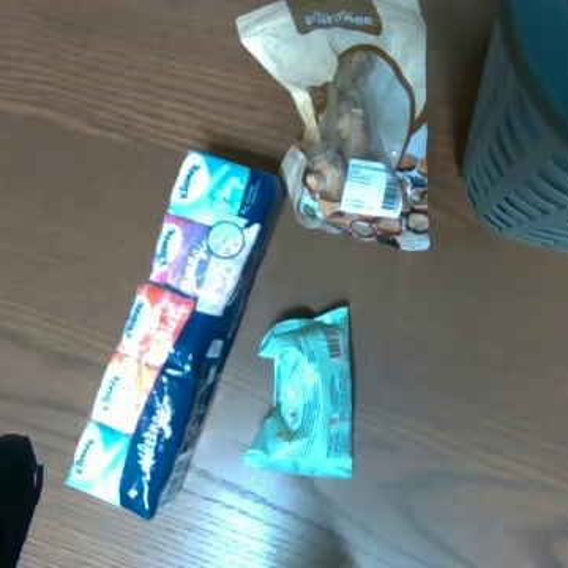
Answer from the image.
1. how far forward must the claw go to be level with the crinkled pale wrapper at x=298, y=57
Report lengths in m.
0.357 m.
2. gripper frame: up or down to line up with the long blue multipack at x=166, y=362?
Down.
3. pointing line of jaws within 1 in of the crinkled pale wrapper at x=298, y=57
Nope.
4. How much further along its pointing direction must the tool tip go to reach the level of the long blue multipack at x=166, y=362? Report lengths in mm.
232 mm.
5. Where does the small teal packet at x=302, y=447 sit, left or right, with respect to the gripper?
Right.
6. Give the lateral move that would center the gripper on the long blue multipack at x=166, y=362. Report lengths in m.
Left 0.081 m.
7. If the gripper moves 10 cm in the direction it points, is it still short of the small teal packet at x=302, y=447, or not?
Yep.
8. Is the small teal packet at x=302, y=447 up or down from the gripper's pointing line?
Down.
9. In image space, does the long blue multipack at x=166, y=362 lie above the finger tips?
Yep.
